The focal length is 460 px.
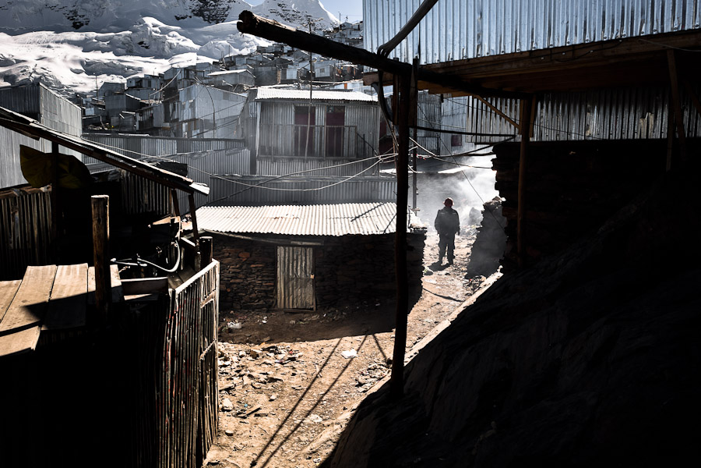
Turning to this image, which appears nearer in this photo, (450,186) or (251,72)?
(450,186)

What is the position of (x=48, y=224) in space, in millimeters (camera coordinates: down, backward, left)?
(-153, -7223, 4731)

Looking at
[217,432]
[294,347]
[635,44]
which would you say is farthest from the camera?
[294,347]

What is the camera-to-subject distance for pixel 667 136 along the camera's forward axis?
5.74 metres

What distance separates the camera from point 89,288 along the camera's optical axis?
159 inches

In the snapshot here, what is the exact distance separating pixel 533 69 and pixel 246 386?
729 centimetres

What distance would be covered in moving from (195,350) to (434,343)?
3.18 meters

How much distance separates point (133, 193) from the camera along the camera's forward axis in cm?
921

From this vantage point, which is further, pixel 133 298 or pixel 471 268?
pixel 471 268

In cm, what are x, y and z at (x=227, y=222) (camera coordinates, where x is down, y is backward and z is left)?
(-35, -1420, 378)

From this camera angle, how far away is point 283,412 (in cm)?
801

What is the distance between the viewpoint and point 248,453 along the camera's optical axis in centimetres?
683

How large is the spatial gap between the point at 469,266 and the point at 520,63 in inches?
471

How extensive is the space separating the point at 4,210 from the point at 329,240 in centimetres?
804

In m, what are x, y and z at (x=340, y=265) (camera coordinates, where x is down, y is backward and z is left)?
(0.93, -13.64, 0.29)

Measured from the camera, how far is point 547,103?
7.38 metres

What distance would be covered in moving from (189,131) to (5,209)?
2741 centimetres

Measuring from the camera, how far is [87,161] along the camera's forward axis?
18.7 meters

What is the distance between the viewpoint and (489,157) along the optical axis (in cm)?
2862

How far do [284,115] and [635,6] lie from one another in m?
14.2

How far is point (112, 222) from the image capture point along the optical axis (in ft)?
28.3

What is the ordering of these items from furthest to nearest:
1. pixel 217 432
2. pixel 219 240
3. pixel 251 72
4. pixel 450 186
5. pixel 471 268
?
pixel 251 72 → pixel 450 186 → pixel 471 268 → pixel 219 240 → pixel 217 432

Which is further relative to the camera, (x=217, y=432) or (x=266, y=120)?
(x=266, y=120)
